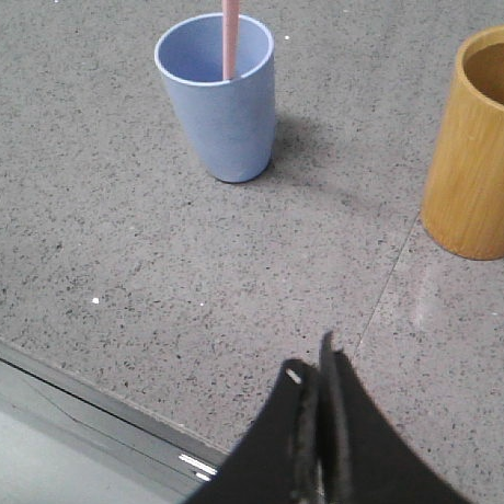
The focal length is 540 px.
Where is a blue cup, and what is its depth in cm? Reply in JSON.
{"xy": [226, 115], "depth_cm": 35.6}
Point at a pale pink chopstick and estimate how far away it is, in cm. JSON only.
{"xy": [233, 24], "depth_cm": 30.0}
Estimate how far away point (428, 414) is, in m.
0.322
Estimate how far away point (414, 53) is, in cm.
51.9
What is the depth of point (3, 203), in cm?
42.6
